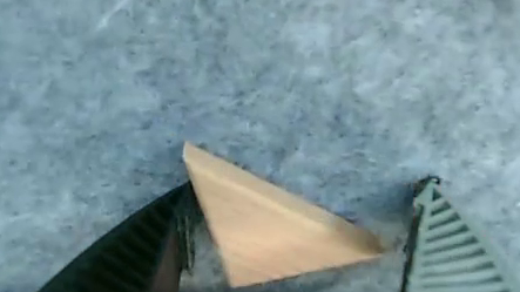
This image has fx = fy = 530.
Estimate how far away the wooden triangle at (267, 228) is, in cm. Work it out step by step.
Physical size: about 2.2 cm
Edge pixels: (240, 285), (286, 191)
Apparent size = sqrt((286 - 240)^2 + (285 - 191)^2) = 105 px
Distance from the camera = focal length * physical size / apparent size = 530 * 2.2 / 105 = 11.1 cm
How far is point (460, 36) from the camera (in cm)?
10.2
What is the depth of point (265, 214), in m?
0.108
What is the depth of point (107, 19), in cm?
10.2
